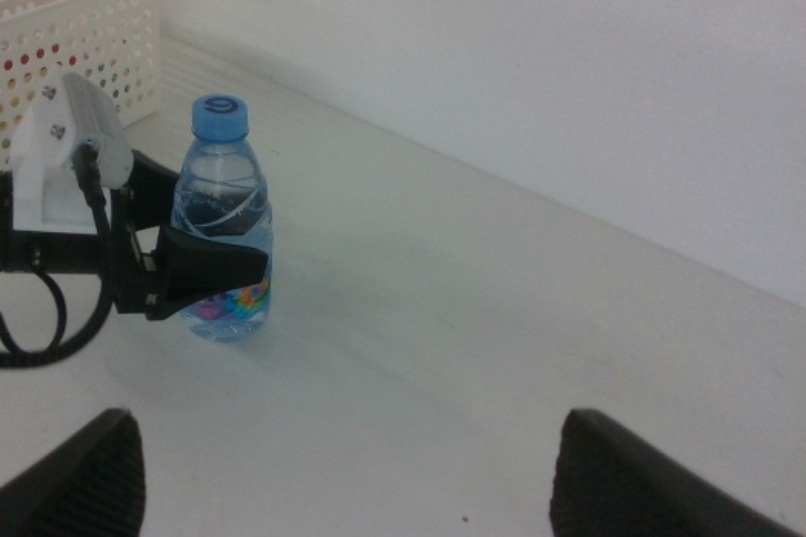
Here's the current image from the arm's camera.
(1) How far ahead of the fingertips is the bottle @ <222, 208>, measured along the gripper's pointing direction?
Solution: Roughly 28cm.
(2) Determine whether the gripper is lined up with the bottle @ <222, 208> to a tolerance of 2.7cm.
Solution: No.
